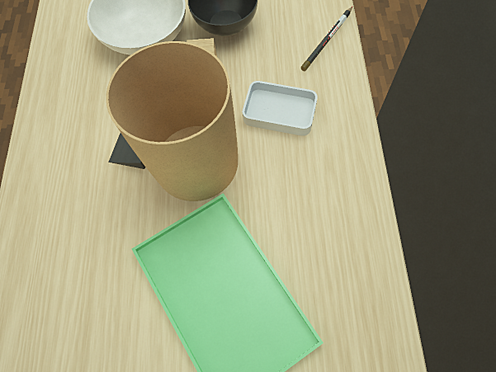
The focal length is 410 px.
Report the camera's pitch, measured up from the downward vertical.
Approximately 23°.
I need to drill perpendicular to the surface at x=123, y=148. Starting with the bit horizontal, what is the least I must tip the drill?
Approximately 70°.
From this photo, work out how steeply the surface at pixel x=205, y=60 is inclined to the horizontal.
Approximately 90°.
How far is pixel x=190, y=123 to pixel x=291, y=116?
Approximately 6 in.
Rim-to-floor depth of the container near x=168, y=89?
Approximately 6 in.
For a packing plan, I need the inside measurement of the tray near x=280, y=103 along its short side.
Approximately 2 in.
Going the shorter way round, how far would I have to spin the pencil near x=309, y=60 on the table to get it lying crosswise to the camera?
Approximately 55°.
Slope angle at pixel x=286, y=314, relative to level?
Approximately 0°.
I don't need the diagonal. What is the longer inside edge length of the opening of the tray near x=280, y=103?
Approximately 4 in.
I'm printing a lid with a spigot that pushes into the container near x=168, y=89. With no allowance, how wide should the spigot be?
Approximately 5 in.
